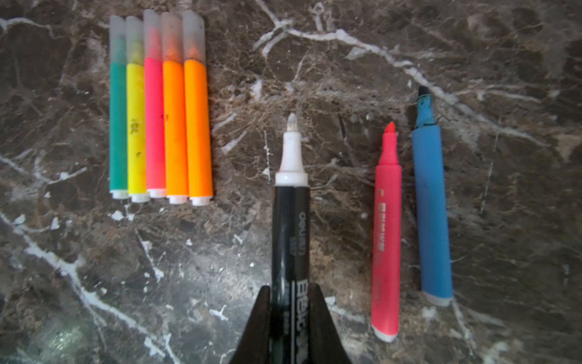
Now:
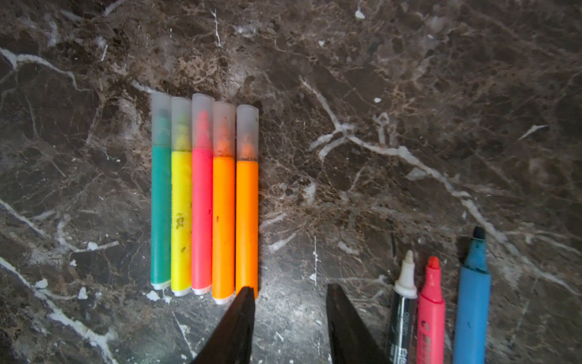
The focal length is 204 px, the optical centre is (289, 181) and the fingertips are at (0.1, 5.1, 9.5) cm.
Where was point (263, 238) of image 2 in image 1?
[216, 141]
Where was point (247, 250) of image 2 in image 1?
[197, 144]
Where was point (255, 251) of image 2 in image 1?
[207, 149]
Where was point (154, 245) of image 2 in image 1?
[112, 154]
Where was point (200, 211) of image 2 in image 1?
[152, 114]
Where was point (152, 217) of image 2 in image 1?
[110, 130]
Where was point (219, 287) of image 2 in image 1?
[171, 184]
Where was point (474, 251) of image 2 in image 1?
[420, 109]
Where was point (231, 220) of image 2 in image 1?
[181, 119]
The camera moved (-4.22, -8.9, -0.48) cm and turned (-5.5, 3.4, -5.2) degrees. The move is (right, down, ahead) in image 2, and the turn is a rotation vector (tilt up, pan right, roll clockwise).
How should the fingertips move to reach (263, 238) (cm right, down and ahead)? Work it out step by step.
Match in image 1: (216, 141)
Lens distortion: small
With the camera's turn undone = (216, 141) rotated by (5.5, -3.4, 5.2) degrees = (205, 112)
Shift in y = 112 - 238 = -126 px
Pixels from centre = 112 - 181 = -69 px
Depth = (focal length * move down - pixels from centre * move ahead) / shift = (204 * (-8.9) - (-69) * (-0.48)) / (-126) = (-1815.6 - 33.12) / (-126) = -1848.72 / (-126) = 14.7 cm
Right of the camera ~ -1.9 cm
Down from the camera ~ 3.8 cm
Offset = (right, down, depth) - fingertips = (-1.9, 3.8, 14.7) - (0.1, 5.1, 9.5) = (-2.0, -1.3, 5.2) cm
Would closing now pinch that exact spot? no
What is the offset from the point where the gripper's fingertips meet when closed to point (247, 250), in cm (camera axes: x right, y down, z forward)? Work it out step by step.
Match in image 1: (197, 144)
Lens distortion: small
With the camera's turn undone = (197, 144) rotated by (5.5, -3.4, 5.2) degrees = (184, 113)
Shift in y = 113 - 250 = -137 px
Pixels from centre = 113 - 181 = -68 px
Depth = (focal length * move down - pixels from centre * move ahead) / shift = (204 * (-8.9) - (-68) * (-0.48)) / (-137) = (-1815.6 - 32.64) / (-137) = -1848.24 / (-137) = 13.5 cm
Right of the camera ~ -2.8 cm
Down from the camera ~ 4.3 cm
Offset = (right, down, depth) - fingertips = (-2.8, 4.3, 13.5) - (0.1, 5.1, 9.5) = (-2.9, -0.8, 4.0) cm
Would closing now pinch that exact spot? no
